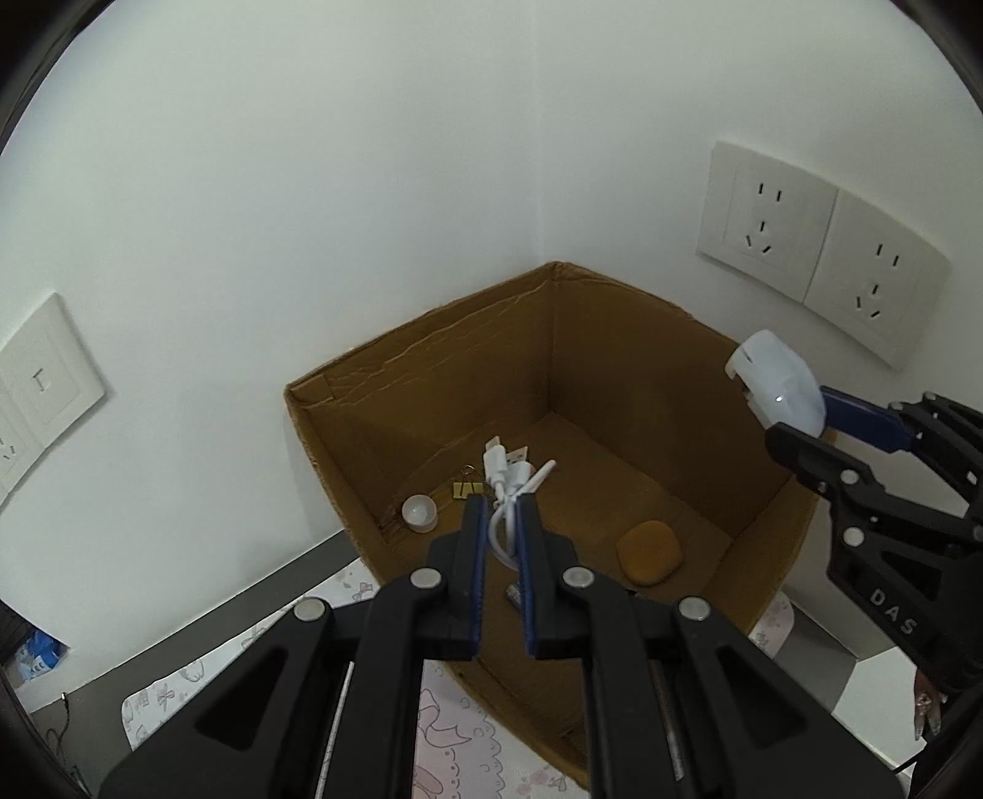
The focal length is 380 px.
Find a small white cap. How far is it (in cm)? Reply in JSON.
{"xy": [419, 512], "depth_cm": 36.5}
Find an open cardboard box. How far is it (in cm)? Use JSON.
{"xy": [615, 345], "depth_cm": 34.5}
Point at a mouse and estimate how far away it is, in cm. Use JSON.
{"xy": [778, 388], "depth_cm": 13.2}
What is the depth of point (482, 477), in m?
0.415
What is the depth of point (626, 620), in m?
0.061
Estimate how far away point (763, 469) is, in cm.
26.8
